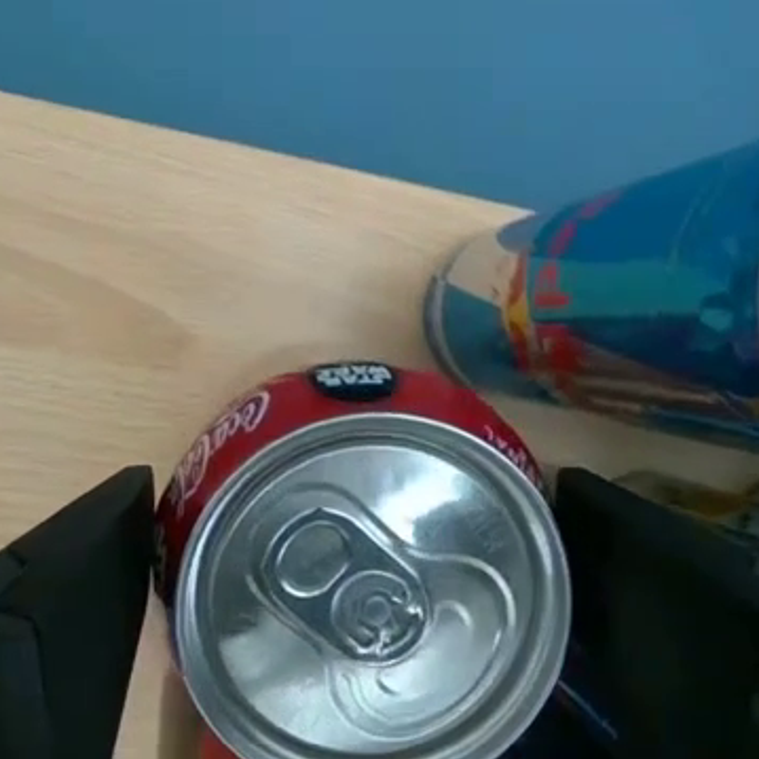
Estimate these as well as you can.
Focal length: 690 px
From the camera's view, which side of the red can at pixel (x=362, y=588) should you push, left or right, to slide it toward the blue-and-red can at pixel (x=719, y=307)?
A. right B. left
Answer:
B
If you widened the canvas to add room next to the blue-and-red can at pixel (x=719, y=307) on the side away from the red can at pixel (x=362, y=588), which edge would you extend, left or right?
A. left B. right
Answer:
B
